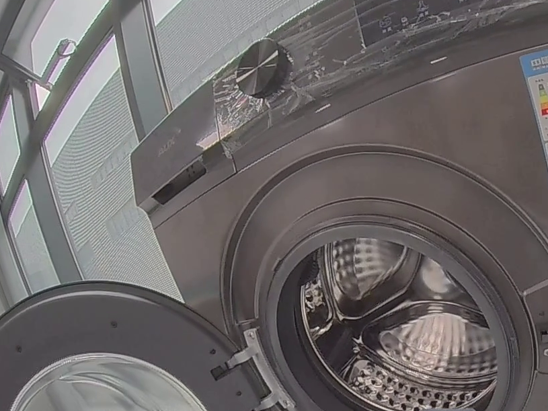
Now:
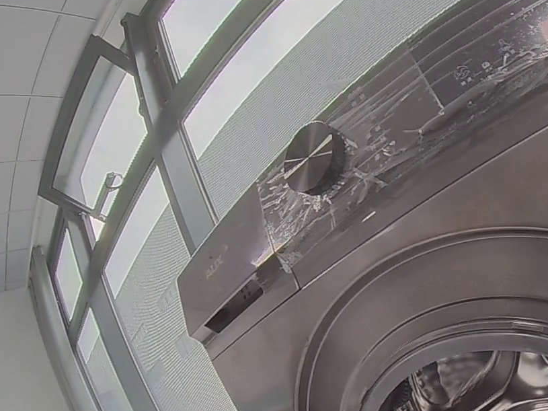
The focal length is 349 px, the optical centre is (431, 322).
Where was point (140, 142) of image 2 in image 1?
[100, 9]
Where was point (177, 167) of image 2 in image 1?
[134, 37]
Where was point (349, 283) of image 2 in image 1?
[275, 172]
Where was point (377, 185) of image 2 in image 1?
[307, 98]
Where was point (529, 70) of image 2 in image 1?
[435, 31]
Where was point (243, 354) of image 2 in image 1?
[182, 224]
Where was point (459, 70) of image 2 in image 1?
[384, 19]
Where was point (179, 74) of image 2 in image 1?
out of view
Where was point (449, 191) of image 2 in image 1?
[359, 112]
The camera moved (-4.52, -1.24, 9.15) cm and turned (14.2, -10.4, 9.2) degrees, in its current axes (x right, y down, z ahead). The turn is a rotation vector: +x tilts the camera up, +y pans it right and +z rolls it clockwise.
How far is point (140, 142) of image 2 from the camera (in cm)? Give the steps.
Match in image 1: (100, 9)
Lens distortion: too large to triangulate
Depth by eye: about 142.5 cm
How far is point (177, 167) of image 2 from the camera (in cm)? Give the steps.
Match in image 1: (134, 37)
Lens distortion: too large to triangulate
Depth by eye: about 130.6 cm
